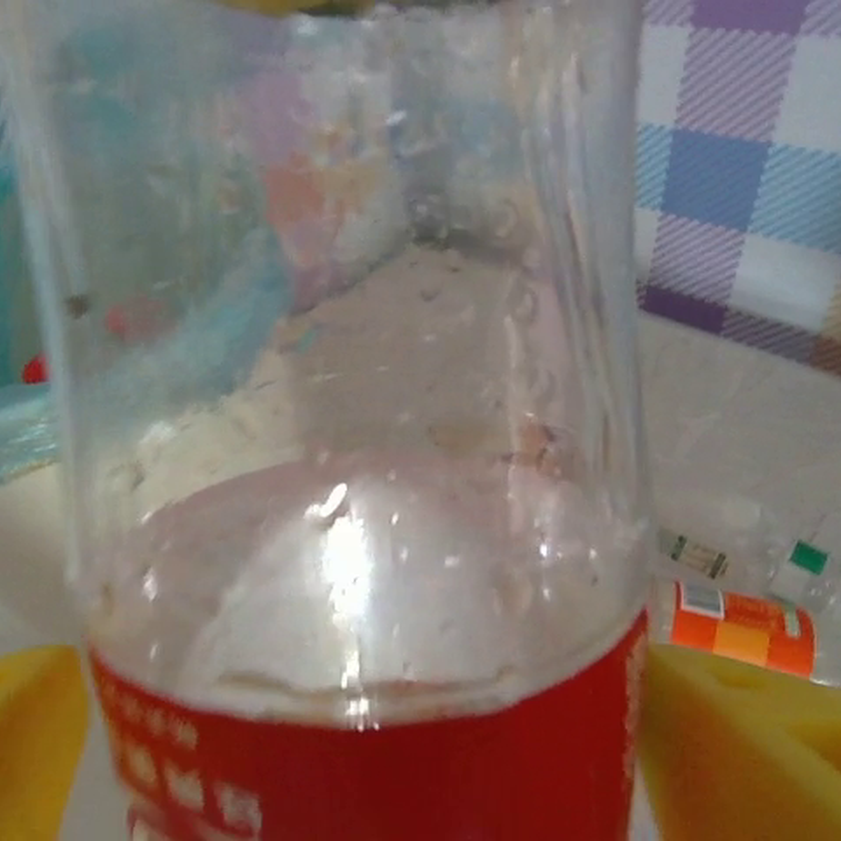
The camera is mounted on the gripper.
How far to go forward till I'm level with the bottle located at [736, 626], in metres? 0.239
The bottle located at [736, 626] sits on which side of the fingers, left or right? right
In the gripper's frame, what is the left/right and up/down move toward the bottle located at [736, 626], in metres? 0.226 to the right; 0.211 down
